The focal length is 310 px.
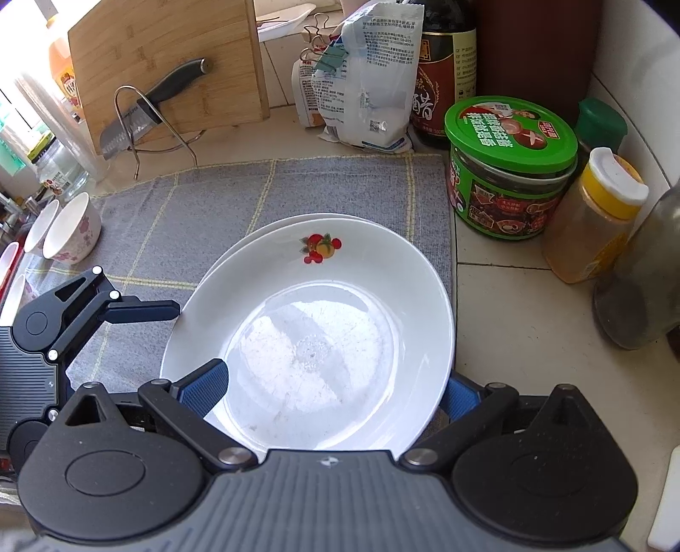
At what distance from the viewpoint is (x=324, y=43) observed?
0.263m

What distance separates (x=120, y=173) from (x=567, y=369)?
0.642 m

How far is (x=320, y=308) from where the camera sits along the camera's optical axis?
17.1 centimetres

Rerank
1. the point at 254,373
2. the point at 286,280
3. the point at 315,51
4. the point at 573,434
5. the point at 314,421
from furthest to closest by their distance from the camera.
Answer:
the point at 315,51 > the point at 286,280 > the point at 254,373 > the point at 314,421 > the point at 573,434

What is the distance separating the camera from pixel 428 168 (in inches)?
10.54

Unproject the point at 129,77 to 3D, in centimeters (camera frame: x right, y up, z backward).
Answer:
(-25.9, 27.8, -27.9)

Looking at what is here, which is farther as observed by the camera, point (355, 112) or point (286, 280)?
point (355, 112)

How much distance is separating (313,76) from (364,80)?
0.057m

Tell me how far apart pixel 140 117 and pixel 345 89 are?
268 millimetres

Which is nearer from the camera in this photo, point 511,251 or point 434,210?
point 511,251

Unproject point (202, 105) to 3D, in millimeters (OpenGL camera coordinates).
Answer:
(-141, 207, -288)

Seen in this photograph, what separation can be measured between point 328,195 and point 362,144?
6.7 cm

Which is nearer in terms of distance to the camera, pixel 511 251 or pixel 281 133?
pixel 511 251

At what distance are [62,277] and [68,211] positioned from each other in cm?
10.0

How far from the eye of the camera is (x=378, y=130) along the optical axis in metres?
0.260

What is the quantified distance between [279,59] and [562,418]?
17.01 inches

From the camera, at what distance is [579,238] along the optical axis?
0.163 metres

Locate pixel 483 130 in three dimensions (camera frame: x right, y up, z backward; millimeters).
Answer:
(105, 109, -177)

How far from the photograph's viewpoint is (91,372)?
25.9 centimetres

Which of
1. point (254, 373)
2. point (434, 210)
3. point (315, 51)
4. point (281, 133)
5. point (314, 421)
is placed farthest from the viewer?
point (281, 133)

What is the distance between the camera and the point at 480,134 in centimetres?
17.5

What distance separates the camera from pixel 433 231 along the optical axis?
239 millimetres

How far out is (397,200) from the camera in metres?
0.261
